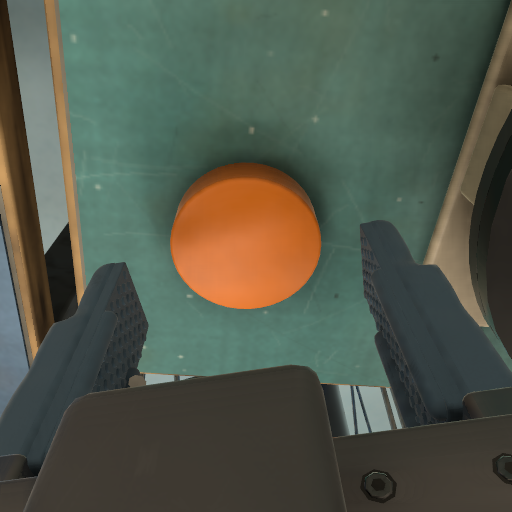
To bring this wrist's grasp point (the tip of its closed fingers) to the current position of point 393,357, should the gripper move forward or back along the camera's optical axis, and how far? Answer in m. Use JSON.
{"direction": "back", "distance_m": 0.033}

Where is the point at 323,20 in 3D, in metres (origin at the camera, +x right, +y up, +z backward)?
(0.022, 0.077, -0.152)

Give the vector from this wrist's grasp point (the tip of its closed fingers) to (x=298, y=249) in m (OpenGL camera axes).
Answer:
(0.019, 0.010, -0.018)

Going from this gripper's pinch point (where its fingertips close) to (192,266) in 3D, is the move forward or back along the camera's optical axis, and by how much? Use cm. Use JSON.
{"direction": "forward", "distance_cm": 2.1}

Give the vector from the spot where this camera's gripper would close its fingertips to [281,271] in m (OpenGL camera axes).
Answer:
(0.013, 0.001, -0.022)

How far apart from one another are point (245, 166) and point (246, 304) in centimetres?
5.6

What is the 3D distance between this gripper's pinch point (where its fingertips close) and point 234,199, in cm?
2.9

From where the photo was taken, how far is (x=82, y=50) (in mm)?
155

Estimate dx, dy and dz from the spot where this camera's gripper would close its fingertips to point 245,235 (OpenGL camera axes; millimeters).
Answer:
(-1, 15, -13)

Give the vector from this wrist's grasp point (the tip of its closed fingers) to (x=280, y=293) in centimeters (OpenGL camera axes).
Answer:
(1.3, -0.8, -2.9)

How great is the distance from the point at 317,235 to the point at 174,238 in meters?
0.054

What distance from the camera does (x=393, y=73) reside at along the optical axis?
161 mm

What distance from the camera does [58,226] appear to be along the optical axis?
1100 mm

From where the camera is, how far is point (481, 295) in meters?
0.160

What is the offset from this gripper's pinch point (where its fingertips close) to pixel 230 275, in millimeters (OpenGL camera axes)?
(-7, 0, -22)

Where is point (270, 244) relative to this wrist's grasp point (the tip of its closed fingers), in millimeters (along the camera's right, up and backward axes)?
(8, 11, -15)

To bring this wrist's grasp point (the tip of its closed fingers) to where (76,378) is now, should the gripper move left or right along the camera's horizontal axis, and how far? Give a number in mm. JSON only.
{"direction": "left", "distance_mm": 39}

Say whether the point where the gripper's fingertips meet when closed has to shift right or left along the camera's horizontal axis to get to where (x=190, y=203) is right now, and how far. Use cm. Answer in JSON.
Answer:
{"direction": "left", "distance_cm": 2.1}

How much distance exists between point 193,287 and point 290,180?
57mm

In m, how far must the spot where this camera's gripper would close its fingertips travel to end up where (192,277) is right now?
0.033
